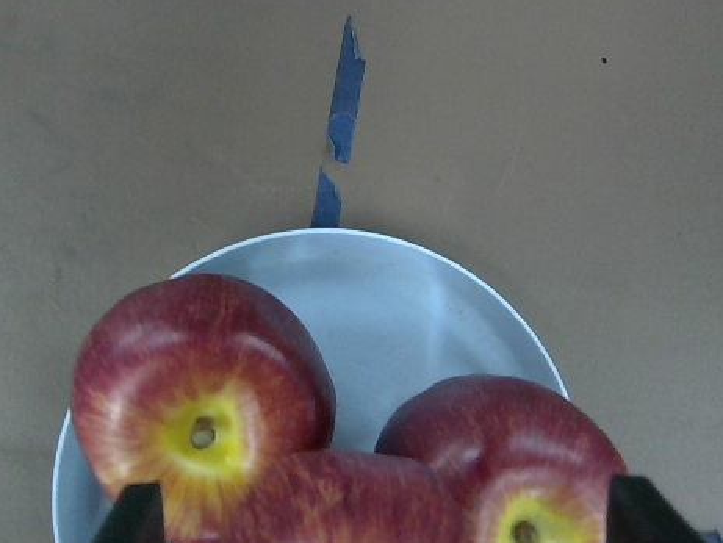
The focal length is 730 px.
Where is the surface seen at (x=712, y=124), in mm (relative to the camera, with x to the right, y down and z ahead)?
(134, -56, 281)

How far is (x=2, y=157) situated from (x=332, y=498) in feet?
0.586

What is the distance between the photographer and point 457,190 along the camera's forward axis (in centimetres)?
27.1

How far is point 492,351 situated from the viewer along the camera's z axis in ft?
0.883

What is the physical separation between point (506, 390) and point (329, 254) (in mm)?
74

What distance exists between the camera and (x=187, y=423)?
19.5cm

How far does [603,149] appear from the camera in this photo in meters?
0.277

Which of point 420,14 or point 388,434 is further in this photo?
point 420,14

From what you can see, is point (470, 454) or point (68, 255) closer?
point (470, 454)

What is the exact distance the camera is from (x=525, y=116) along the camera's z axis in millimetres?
272

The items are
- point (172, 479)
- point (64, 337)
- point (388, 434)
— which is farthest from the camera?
point (64, 337)

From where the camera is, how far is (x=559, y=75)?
273 mm

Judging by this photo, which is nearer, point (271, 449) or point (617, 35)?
point (271, 449)

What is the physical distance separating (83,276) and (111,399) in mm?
79

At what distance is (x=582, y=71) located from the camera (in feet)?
0.898

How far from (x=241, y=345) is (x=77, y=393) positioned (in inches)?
1.88

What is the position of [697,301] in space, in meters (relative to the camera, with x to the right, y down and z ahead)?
(0.128, 0.011, 0.286)

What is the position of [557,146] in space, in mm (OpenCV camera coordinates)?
(74, -47, 274)

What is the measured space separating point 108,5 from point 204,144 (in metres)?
0.060

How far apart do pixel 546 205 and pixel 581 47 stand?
61mm

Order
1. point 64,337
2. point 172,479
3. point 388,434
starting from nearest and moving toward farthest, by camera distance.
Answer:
point 172,479 < point 388,434 < point 64,337

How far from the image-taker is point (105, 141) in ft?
0.835

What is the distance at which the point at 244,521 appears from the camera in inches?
6.20
